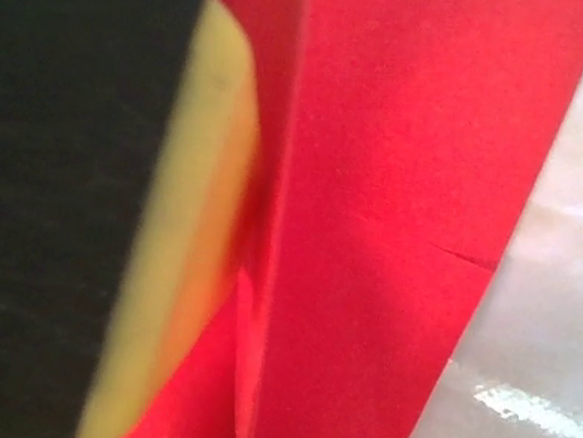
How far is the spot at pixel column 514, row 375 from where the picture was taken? Relative to the camera, the spot at pixel column 514, row 375 sits at a depth of 3.8 in.
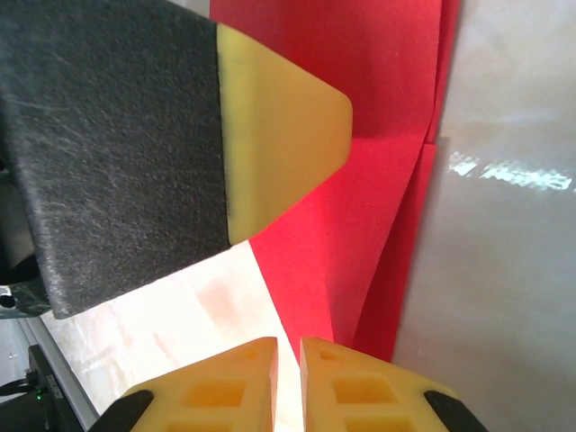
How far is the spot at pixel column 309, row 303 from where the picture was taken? Relative to the camera, the spot at pixel column 309, row 303 sits at a depth of 4.5 in.
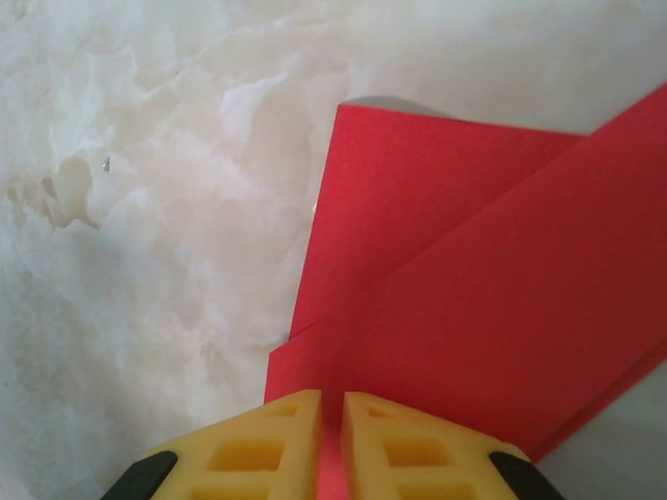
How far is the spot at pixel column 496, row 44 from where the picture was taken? Relative to the camera, the spot at pixel column 496, row 44 sits at a depth of 2.8 in.
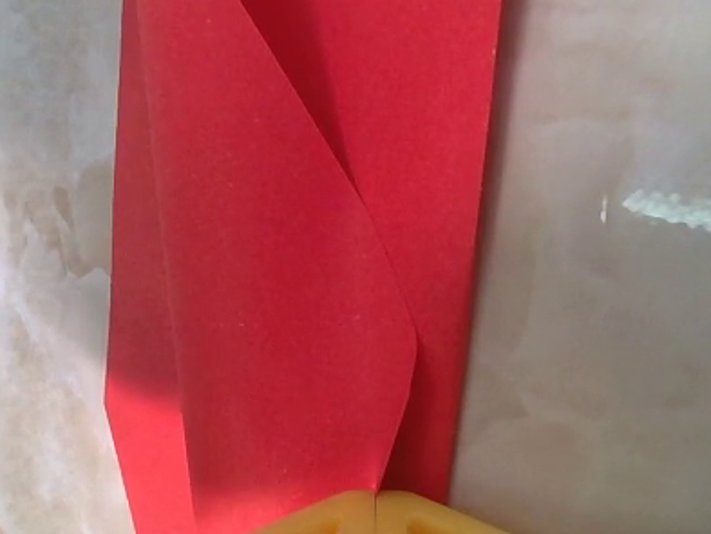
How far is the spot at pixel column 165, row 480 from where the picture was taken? Relative to the camera, the spot at pixel column 165, row 480 sits at a depth of 5.3 in.
